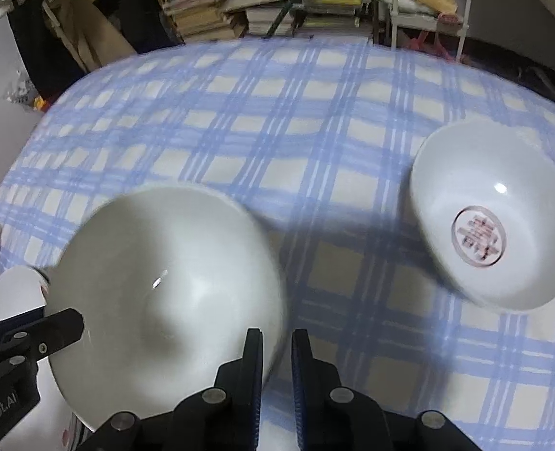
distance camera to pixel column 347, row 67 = 10.5 inches
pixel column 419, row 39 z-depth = 30.4 inches
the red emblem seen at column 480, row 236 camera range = 6.5 inches
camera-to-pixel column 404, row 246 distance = 6.9 inches
